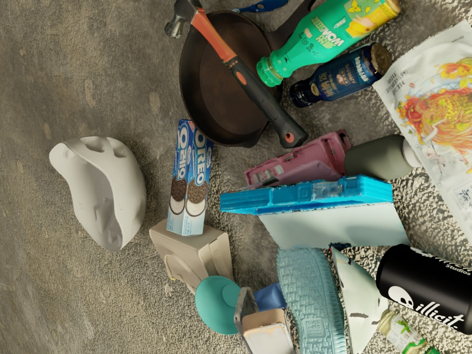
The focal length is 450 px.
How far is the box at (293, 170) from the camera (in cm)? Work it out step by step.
Opposite edges: (220, 200), (350, 147)
True size ≈ 22.7 cm
Size in pixels = √((350 - 220)² + (200 - 147)²) = 140 px
Distance from the camera = focal length · true size / size in pixels = 450 · 22.7 / 140 = 73.0 cm
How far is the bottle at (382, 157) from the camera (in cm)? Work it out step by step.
Opposite edges: (345, 171), (412, 150)
True size ≈ 9.8 cm
Size in pixels = √((412 - 345)² + (171 - 150)²) = 70 px
Distance from the camera = focal length · true size / size in pixels = 450 · 9.8 / 70 = 63.0 cm
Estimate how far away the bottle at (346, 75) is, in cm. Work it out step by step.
Opposite edges: (290, 98), (390, 56)
True size ≈ 15.6 cm
Size in pixels = √((390 - 290)² + (98 - 56)²) = 108 px
Distance from the camera = focal length · true size / size in pixels = 450 · 15.6 / 108 = 65.0 cm
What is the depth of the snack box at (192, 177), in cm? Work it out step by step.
Opposite edges: (192, 122), (179, 235)
True size ≈ 22.4 cm
Size in pixels = √((192 - 179)² + (235 - 122)²) = 114 px
Distance from the camera = focal length · true size / size in pixels = 450 · 22.4 / 114 = 88.4 cm
